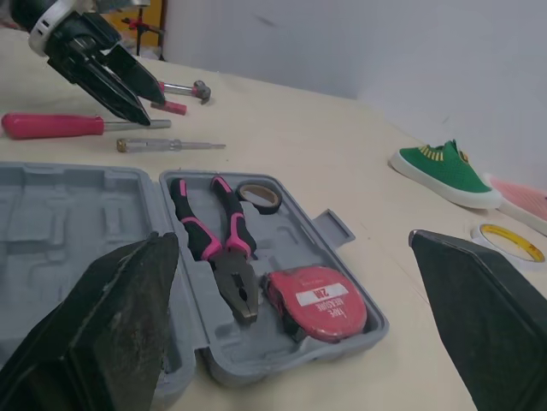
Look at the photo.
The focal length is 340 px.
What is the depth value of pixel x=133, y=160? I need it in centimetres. 33.5 cm.
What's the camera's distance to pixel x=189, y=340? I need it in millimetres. 168 mm.
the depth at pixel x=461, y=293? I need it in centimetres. 7.4 cm.
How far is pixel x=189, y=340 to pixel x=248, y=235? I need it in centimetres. 9.8 cm.
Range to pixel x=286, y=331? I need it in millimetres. 201 mm.
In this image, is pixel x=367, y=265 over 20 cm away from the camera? Yep.
